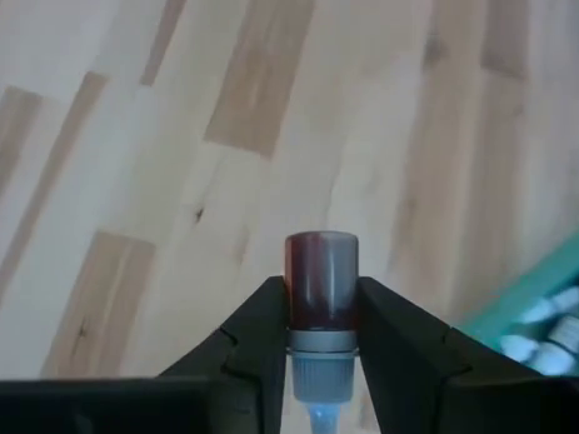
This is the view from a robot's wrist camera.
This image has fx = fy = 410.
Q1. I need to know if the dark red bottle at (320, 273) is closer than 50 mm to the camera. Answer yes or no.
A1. No.

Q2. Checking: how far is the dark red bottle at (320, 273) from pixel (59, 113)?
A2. Approximately 237 mm.

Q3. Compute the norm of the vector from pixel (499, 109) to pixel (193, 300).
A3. Approximately 255 mm.

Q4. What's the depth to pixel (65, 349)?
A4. Approximately 221 mm.

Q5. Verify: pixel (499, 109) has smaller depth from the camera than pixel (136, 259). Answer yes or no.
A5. No.

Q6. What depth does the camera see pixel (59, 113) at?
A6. Approximately 258 mm.

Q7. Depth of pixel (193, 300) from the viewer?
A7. Approximately 237 mm.

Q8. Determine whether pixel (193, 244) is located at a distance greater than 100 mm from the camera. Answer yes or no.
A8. Yes.

